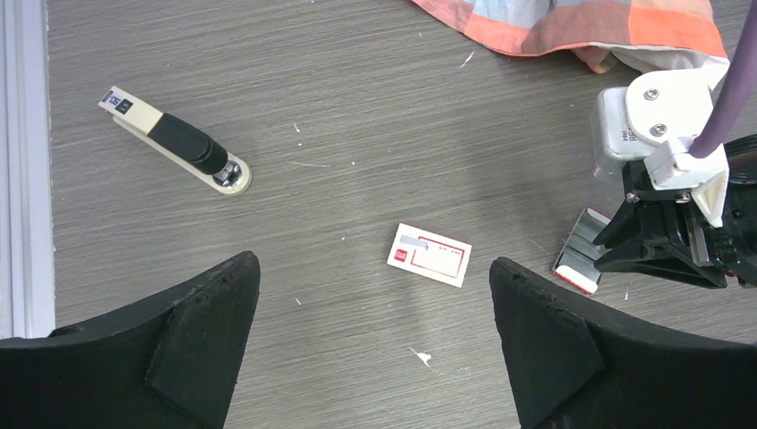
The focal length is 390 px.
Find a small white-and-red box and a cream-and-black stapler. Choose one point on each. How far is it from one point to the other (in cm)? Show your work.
Small white-and-red box: at (429, 256), depth: about 34.1 cm
Cream-and-black stapler: at (174, 141), depth: about 30.8 cm
Offset across the image: about 23.0 cm
Depth offset = 34.1 - 30.8 = 3.3 cm
Distance = sqrt(offset across the image^2 + depth offset^2) = sqrt(23.0^2 + 3.3^2) = 23.2 cm
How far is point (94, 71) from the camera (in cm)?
39.4
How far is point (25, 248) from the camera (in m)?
0.365
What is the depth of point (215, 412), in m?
0.108
